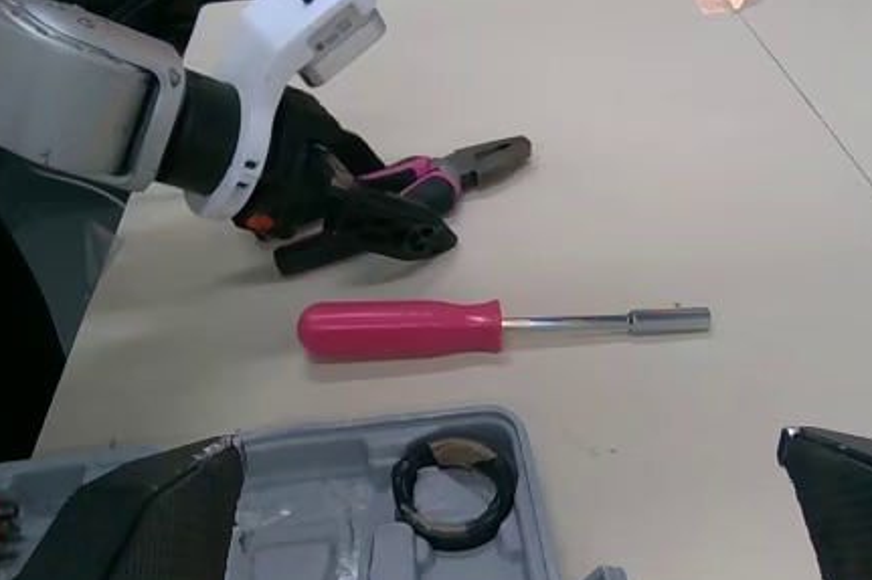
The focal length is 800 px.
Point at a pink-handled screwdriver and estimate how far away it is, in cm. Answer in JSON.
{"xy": [344, 330], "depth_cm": 34.5}
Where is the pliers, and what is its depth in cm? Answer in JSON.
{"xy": [385, 213], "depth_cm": 38.0}
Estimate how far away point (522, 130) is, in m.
0.485
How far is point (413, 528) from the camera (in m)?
0.274
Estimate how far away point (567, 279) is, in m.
0.384
